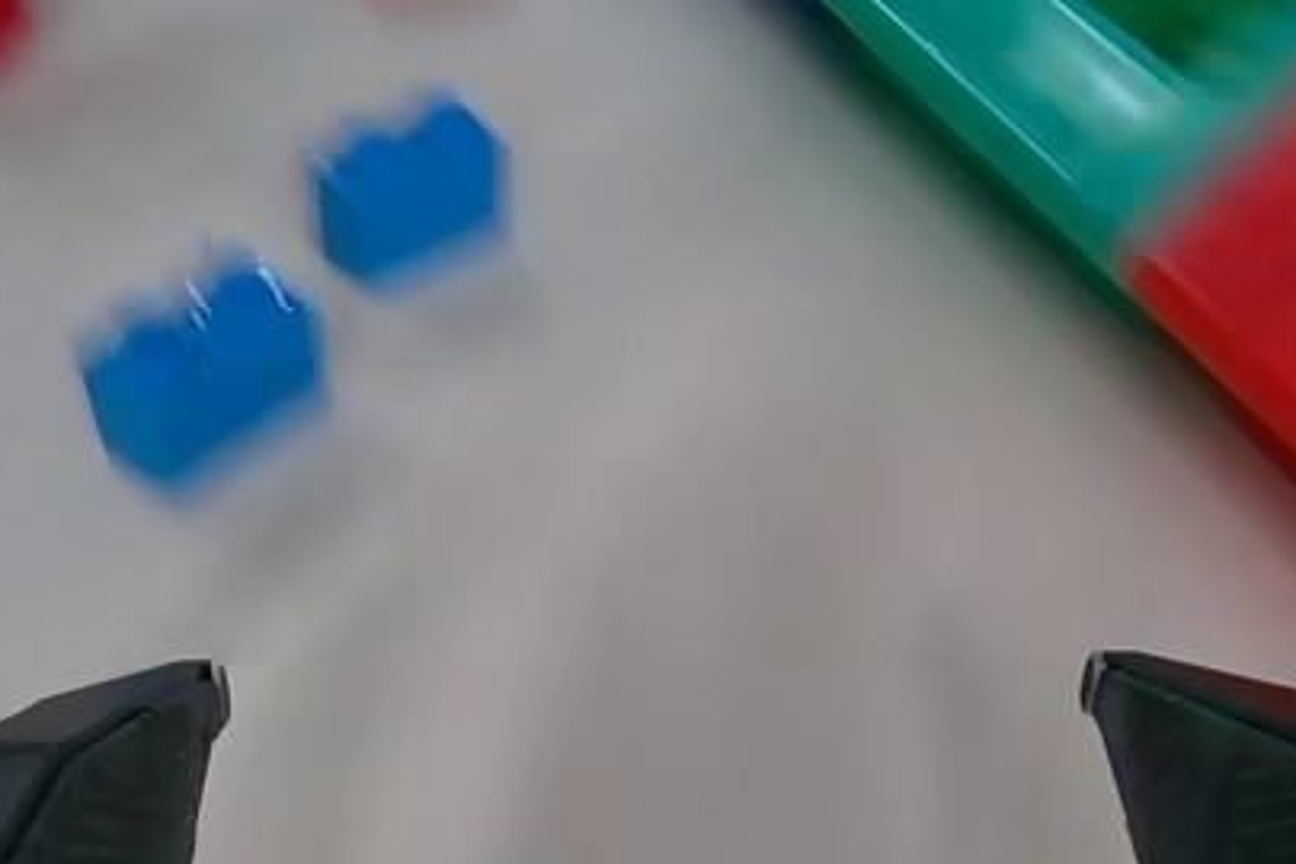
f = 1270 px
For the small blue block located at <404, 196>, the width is 2.2 cm.
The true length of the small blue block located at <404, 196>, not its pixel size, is 3.4 cm.
